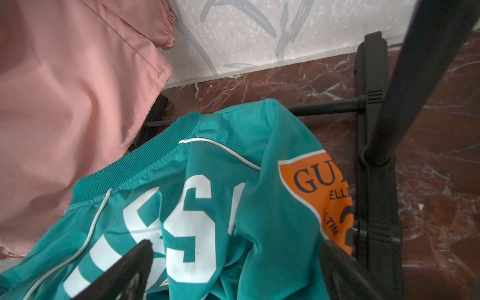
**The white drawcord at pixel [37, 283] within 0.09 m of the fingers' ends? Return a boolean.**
False

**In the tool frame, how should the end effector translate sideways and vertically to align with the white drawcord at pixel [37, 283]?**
Left by 0.196 m, then down by 0.097 m

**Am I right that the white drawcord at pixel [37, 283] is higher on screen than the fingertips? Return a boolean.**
False

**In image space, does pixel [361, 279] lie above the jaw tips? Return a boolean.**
False

